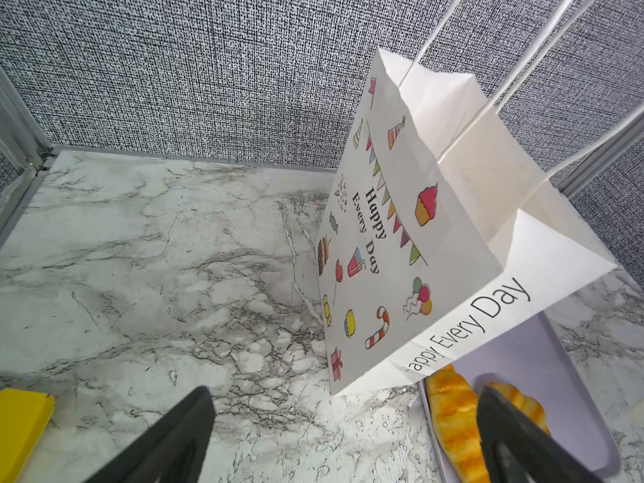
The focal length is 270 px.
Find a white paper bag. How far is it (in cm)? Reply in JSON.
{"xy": [450, 252], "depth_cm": 14.7}
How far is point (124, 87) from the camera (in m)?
0.41
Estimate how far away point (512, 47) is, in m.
0.48
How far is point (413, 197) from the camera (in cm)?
17.8
